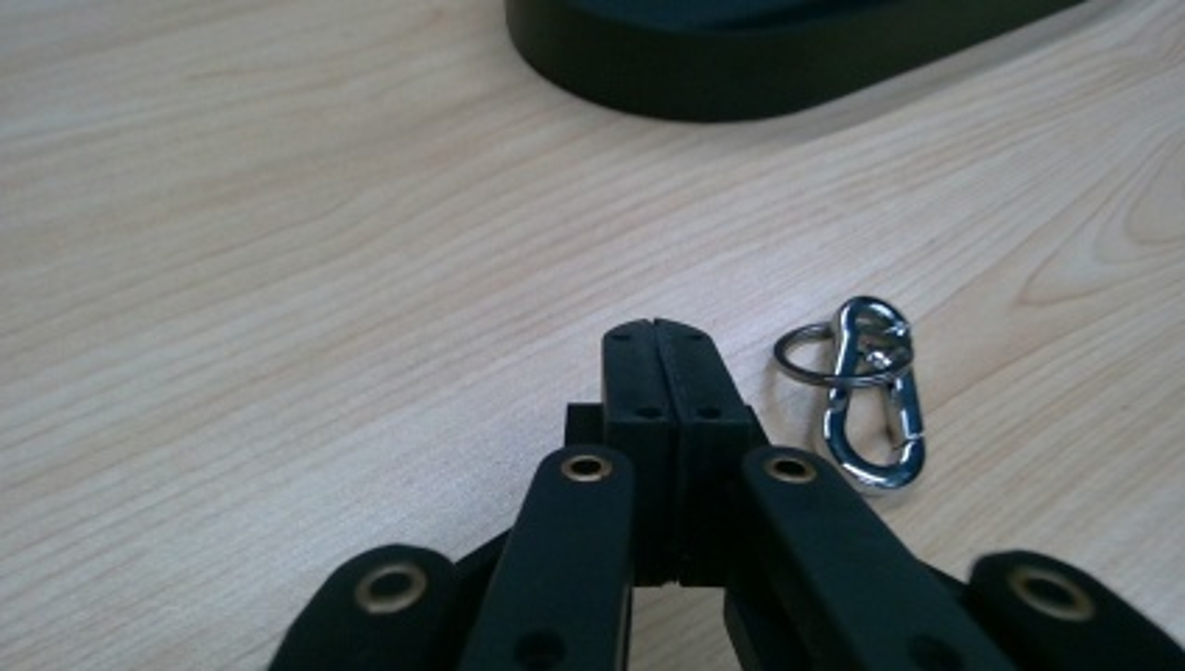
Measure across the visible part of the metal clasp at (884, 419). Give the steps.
Physical size ≈ 4.0 cm
Edges: (831, 322), (916, 476)
Size in pixels = √((916 - 831)² + (476 - 322)²) = 176 px
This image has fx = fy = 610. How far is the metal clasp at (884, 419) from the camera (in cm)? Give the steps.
Depth = focal length · physical size / size in pixels = 610 · 4.0 / 176 = 13.9 cm
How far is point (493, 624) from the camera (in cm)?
5.0
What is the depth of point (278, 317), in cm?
15.8
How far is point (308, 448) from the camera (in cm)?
13.6
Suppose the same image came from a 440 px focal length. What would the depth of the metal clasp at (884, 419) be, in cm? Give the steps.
Depth = focal length · physical size / size in pixels = 440 · 4.0 / 176 = 10.0 cm
